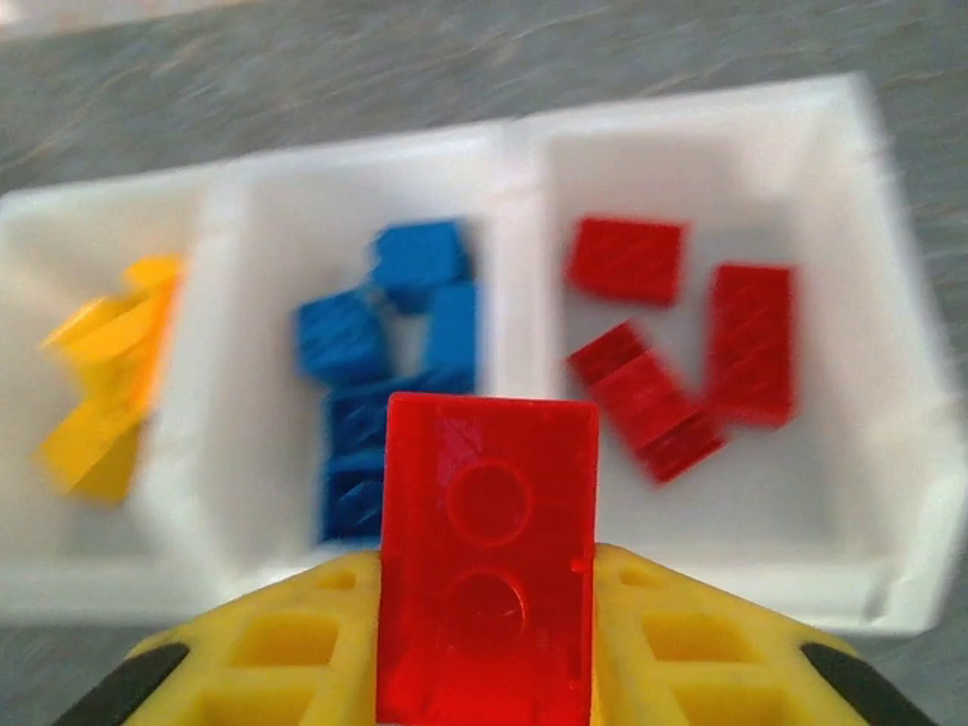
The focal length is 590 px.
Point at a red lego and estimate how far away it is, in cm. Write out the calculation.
Position in the image: (489, 490)
Edges: (381, 558), (591, 564)
Size in the image = sqrt((591 - 381)^2 + (564 - 558)^2) = 210 px
Actual size: about 2.9 cm
Distance from the camera = focal length * actual size / size in the image = 590 * 2.9 / 210 = 8.1 cm
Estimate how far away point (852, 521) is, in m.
0.208
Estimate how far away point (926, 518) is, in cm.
16.2
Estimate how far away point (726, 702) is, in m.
0.058
